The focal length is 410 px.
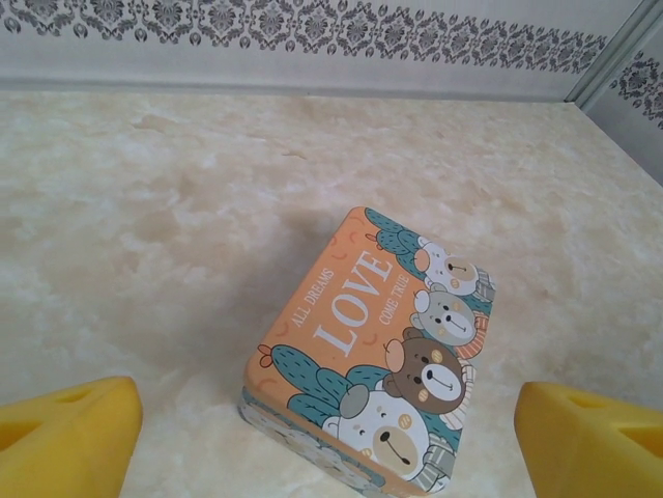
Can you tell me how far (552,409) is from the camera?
8.1 cm

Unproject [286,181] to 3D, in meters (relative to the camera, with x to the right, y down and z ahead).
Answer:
(-0.041, -0.076, 0.434)

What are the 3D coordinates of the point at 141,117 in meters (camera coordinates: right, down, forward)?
(-0.198, -0.145, 0.437)

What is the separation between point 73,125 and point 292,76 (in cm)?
28.4

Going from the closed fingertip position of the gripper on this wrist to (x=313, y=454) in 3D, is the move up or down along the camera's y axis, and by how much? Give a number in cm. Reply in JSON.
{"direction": "down", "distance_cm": 9.5}

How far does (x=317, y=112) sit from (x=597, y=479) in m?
0.510

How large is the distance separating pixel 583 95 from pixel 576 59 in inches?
3.37

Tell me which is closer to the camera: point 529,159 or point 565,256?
point 565,256

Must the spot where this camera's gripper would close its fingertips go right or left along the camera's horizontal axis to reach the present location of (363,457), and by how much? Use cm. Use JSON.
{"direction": "right", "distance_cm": 2.0}

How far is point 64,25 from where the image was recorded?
16.70 inches

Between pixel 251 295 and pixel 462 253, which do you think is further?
pixel 462 253

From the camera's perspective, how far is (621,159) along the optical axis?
669 millimetres

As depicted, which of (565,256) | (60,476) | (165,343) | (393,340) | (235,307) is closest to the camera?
(60,476)

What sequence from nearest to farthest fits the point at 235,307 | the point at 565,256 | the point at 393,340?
1. the point at 393,340
2. the point at 235,307
3. the point at 565,256

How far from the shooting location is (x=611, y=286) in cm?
46.5

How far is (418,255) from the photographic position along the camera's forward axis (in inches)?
12.40

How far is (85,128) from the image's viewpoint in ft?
1.338

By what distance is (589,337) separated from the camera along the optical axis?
1.340ft

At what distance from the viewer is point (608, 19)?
682 mm

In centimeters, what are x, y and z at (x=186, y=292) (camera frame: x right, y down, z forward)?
(-11.1, 3.2, 32.8)

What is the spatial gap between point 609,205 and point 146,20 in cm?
64.3

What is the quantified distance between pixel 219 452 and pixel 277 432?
0.135 feet

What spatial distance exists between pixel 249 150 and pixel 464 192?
264 millimetres

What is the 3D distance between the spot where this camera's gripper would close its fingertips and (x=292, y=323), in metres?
0.161

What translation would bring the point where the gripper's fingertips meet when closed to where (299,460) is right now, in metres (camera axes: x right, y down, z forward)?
(-0.018, 0.106, 0.180)

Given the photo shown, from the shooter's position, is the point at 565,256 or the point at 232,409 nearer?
the point at 232,409

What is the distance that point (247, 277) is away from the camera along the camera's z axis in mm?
350
